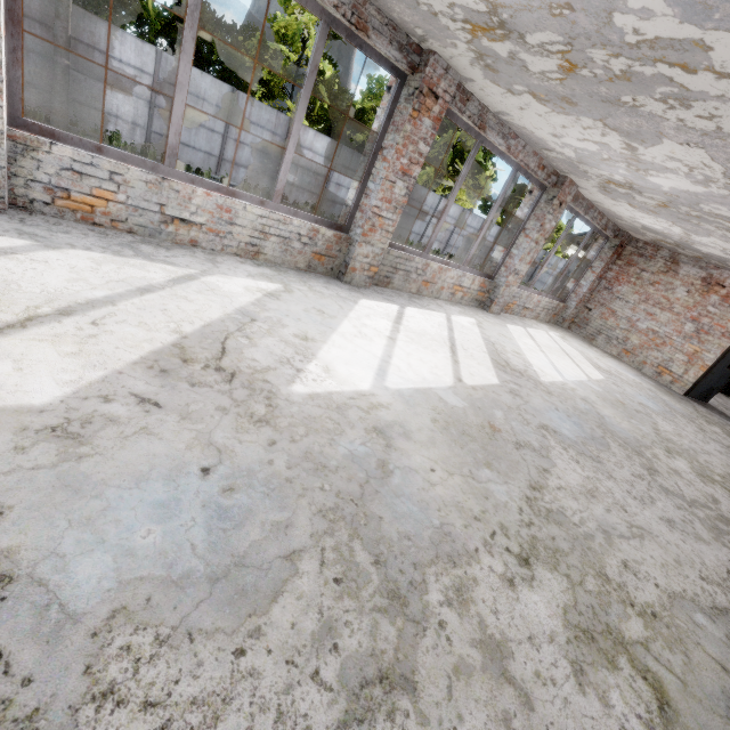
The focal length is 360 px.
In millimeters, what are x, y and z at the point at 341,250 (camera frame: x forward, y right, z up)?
(5809, -372, 1824)

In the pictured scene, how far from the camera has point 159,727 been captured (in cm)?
107

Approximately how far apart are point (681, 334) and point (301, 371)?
11691 millimetres

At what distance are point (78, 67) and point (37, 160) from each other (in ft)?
48.4

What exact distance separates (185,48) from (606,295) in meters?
12.3

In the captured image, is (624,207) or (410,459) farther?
(624,207)

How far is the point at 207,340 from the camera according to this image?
9.53 feet

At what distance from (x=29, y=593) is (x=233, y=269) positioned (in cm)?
382

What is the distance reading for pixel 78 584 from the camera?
1271 millimetres

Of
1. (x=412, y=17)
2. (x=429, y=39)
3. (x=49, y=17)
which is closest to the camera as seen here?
(x=412, y=17)

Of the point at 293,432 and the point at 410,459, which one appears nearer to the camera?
the point at 293,432

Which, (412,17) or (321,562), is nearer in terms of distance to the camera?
(321,562)

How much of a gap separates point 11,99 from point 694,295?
13789mm

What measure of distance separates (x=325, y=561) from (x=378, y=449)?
0.97 m

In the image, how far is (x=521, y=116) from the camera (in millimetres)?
5477

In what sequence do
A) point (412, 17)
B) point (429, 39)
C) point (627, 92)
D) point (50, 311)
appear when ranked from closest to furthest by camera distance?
1. point (50, 311)
2. point (627, 92)
3. point (412, 17)
4. point (429, 39)

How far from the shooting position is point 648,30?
103 inches

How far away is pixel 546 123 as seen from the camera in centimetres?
528

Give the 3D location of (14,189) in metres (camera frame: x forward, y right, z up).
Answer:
(3.42, -3.29, 1.64)

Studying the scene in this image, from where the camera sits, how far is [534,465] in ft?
10.8

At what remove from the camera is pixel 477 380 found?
15.1 ft

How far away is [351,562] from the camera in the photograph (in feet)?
5.77

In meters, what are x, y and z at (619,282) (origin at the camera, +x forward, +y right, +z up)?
(11.20, 7.82, 2.54)
